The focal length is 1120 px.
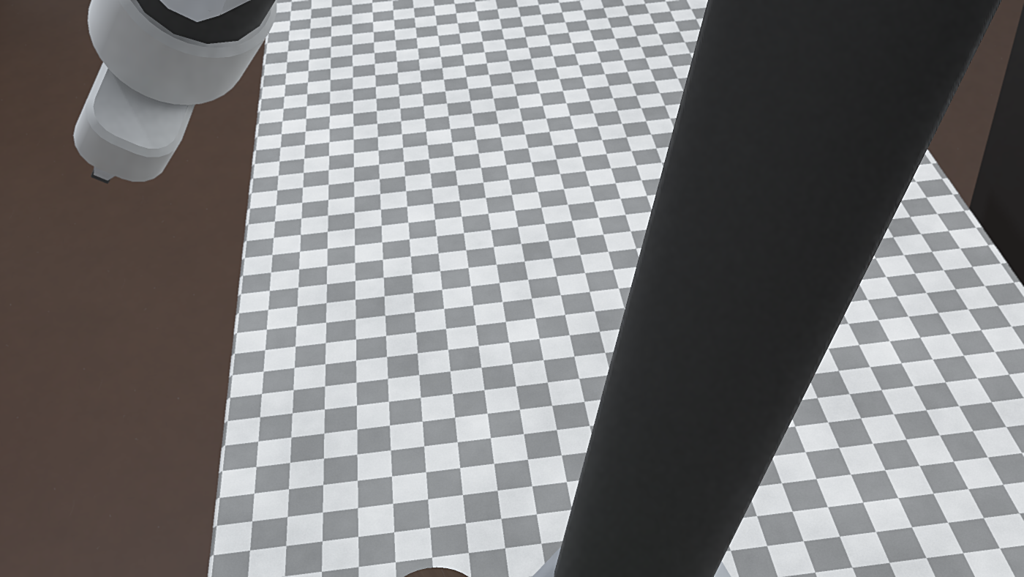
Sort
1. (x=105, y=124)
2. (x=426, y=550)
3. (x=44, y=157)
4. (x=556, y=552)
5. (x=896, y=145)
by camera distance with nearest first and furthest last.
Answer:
(x=896, y=145) → (x=105, y=124) → (x=556, y=552) → (x=426, y=550) → (x=44, y=157)

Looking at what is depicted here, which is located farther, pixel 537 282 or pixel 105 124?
pixel 537 282

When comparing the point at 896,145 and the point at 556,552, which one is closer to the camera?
the point at 896,145

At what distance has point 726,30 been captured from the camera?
0.253 m

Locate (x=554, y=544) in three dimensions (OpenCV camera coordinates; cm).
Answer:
(2.6, 15.5, 68.2)

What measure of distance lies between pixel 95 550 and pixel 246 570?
100.9 cm

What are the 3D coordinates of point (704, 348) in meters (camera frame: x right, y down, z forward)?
(0.053, 0.017, 0.313)

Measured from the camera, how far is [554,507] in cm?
70.2

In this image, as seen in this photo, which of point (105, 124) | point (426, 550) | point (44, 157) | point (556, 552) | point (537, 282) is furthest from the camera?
point (44, 157)

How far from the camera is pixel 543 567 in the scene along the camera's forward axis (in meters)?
0.510

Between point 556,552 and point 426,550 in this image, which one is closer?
point 556,552

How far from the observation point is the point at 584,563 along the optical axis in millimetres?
430

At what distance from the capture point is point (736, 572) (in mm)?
660

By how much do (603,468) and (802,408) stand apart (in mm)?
401

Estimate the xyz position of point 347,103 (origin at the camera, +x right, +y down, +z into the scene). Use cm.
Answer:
(-15.8, -17.7, 107.5)

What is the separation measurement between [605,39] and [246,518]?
642 millimetres

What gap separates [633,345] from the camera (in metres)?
0.340

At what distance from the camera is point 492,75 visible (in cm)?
110.0

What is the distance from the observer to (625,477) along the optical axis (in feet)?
1.233

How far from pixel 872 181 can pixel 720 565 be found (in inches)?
11.02

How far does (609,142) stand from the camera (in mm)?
1001

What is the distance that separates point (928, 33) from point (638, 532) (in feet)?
0.705

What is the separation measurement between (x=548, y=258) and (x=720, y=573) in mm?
420
